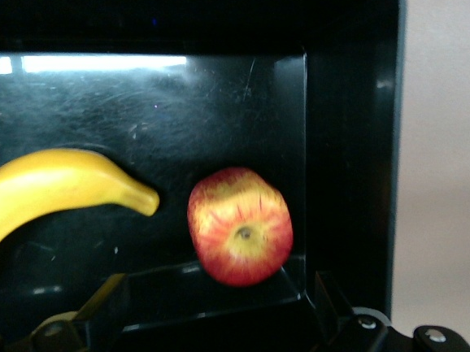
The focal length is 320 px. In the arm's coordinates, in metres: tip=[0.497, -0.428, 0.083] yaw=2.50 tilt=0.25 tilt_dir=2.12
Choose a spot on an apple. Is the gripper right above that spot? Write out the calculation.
Apple: at (238, 217)
Going straight down, the gripper lands at: (217, 257)
Error right in the image ≈ 0.013 m
Error up in the image ≈ 0.024 m
Image right, in the arm's axes = (cos(yaw), sin(yaw)) = (cos(2.50), sin(2.50)) = (-0.801, 0.598)
Image up, in the arm's axes = (-sin(yaw), cos(yaw)) = (-0.598, -0.801)
Move = error right × image right + error up × image up = 0.013 × (-0.801, 0.598) + 0.024 × (-0.598, -0.801) = (-0.025, -0.011) m
Goal = tip + move = (0.497, -0.428) + (-0.025, -0.011) = (0.472, -0.439) m
Distance to move = √((-0.025)² + (-0.011)²) = 0.027 m
Lined up (within 0.02 m)? 0.027 ≥ 0.02, so no
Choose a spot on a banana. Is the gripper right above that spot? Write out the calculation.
Banana: at (50, 180)
Going straight down, the gripper lands at: (217, 257)
Error right in the image ≈ -0.095 m
Error up in the image ≈ 0.047 m
Image right, in the arm's axes = (cos(yaw), sin(yaw)) = (cos(2.50), sin(2.50)) = (-0.801, 0.598)
Image up, in the arm's axes = (-sin(yaw), cos(yaw)) = (-0.598, -0.801)
Move = error right × image right + error up × image up = -0.095 × (-0.801, 0.598) + 0.047 × (-0.598, -0.801) = (0.048, -0.094) m
Goal = tip + move = (0.497, -0.428) + (0.048, -0.094) = (0.545, -0.522) m
Distance to move = √(0.048² + (-0.094)²) = 0.106 m
Lined up (within 0.02 m)? 0.106 ≥ 0.02, so no
